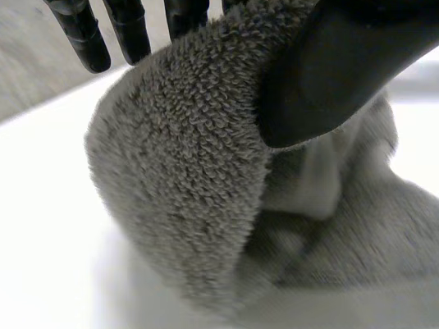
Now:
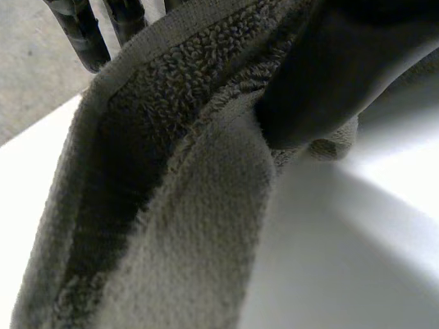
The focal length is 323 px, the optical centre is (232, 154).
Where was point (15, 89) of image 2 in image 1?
out of view
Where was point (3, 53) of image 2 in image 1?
out of view
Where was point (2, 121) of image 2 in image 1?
out of view
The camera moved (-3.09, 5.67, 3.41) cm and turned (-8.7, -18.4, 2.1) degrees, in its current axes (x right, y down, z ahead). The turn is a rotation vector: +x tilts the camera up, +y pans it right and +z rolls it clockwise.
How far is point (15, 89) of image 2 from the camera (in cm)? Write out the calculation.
In image 1: out of view, so can't triangulate
Depth ~ 56.5 cm
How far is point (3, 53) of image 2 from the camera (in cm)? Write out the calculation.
In image 1: out of view, so can't triangulate
Depth ~ 54.0 cm
